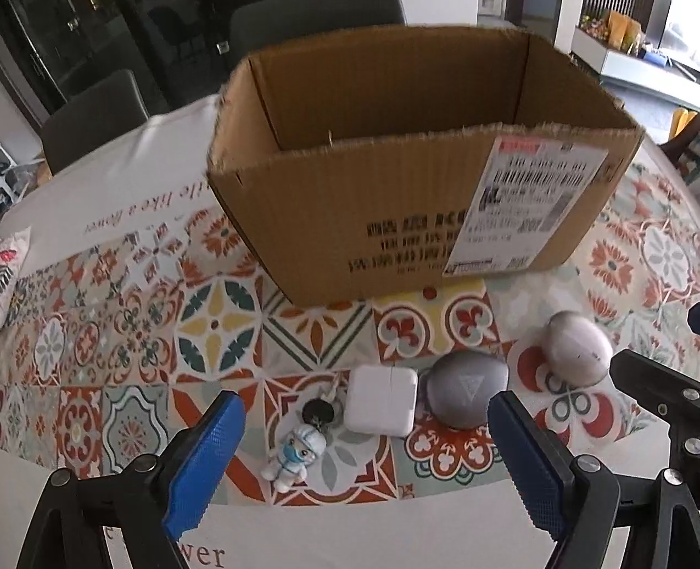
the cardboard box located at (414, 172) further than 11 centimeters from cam Yes.
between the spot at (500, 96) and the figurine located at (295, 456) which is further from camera The spot at (500, 96).
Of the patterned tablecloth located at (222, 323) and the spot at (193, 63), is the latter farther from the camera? Yes.
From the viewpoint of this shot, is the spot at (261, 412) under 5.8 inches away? No.
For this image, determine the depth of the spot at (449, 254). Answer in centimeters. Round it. Estimated at 21 centimeters.
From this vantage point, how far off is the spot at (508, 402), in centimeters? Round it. About 10 centimeters.
